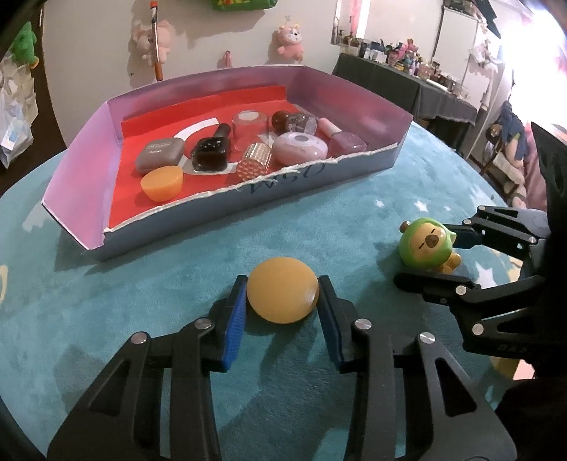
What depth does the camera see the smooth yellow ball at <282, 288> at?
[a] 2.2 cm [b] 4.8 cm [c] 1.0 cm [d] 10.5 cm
[d]
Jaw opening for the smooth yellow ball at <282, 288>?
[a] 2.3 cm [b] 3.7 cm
[b]
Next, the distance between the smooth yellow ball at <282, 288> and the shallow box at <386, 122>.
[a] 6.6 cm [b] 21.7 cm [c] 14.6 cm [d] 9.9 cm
[b]
